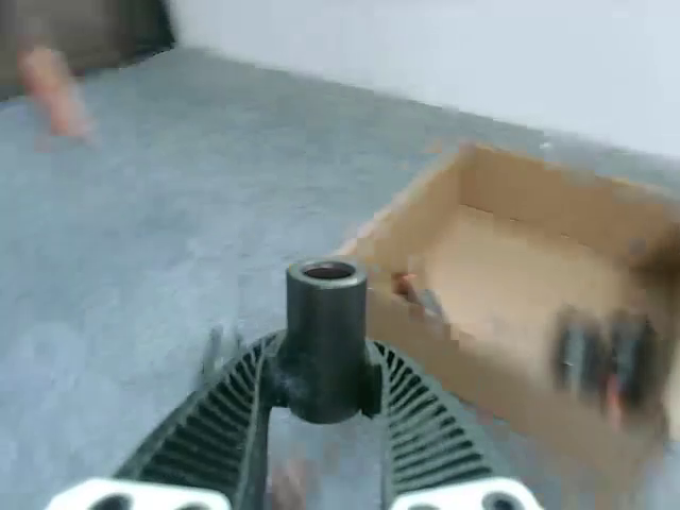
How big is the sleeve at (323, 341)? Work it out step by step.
True size ≈ 3.8 cm
Endpoints: (323, 259), (323, 423)
Apparent size = 423 − 259 = 164 px
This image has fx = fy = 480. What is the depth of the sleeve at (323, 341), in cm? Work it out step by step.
Depth = focal length × true size / apparent size = 480 × 3.8 / 164 = 11.1 cm
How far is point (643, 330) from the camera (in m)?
0.24
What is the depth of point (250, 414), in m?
0.09
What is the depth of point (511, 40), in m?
0.42
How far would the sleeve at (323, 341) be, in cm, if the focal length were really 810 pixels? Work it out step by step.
Depth = focal length × true size / apparent size = 810 × 3.8 / 164 = 18.8 cm
